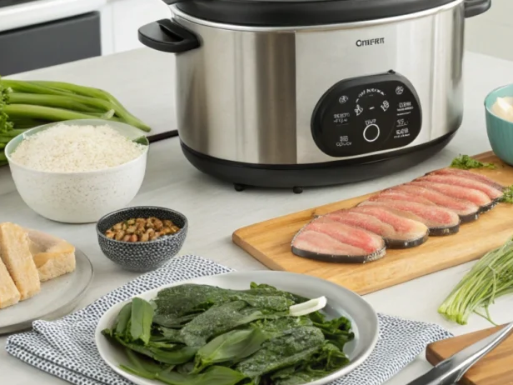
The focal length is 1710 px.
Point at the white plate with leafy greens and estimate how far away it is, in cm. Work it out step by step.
Position in the image: (236, 337)
Edges: (97, 343), (376, 329)
Span in the image = sqrt((376 - 97)^2 + (343 - 329)^2) = 279 px
Physical span ≈ 24.3 cm
Depth = focal length * physical span / span in the image = 1710 * 24.3 / 279 = 148.9 cm
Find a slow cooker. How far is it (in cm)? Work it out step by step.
Position in the image: (316, 53)
Edges: (177, 74), (486, 8)
Span in the image = sqrt((486 - 177)^2 + (74 - 8)^2) = 316 px
Physical span ≈ 33.1 cm
Depth = focal length * physical span / span in the image = 1710 * 33.1 / 316 = 179.1 cm
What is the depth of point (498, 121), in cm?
186.2
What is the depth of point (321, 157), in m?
1.806
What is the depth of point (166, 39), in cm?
180.7
